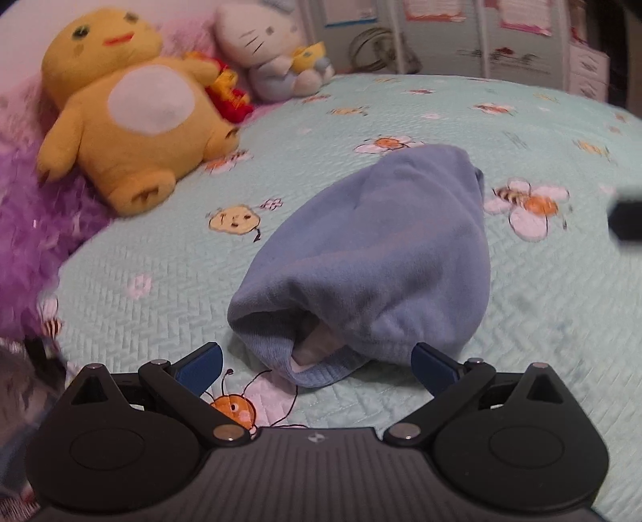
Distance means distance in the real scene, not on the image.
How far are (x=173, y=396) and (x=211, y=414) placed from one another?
0.015m

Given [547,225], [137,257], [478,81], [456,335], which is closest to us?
[456,335]

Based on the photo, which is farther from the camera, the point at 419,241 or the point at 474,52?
the point at 474,52

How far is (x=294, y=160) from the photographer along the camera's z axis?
603 millimetres

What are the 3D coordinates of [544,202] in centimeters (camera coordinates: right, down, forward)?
(36.3, -11.3, 36.3)

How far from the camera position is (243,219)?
473mm

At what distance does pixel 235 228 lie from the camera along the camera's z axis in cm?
45.9

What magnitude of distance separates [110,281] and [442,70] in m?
2.491

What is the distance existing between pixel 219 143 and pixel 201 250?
0.425 meters

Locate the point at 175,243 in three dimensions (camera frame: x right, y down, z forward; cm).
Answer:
(-23.8, -5.1, 46.6)

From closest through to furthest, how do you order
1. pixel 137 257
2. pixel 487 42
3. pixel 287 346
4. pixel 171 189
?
1. pixel 287 346
2. pixel 137 257
3. pixel 171 189
4. pixel 487 42

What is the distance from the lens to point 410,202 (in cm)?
29.0

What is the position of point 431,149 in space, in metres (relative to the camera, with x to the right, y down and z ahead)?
(0.158, -0.171, 0.366)

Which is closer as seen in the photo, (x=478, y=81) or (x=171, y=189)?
(x=171, y=189)

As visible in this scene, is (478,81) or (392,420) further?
(478,81)

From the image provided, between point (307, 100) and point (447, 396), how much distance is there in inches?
48.44

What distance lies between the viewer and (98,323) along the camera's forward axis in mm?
358

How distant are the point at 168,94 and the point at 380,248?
66.4 centimetres

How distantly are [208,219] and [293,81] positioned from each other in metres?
0.944

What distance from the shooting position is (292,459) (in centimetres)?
5.2

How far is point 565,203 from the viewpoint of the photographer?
0.352 metres

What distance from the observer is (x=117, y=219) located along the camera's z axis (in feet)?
1.903

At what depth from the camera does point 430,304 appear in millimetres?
224
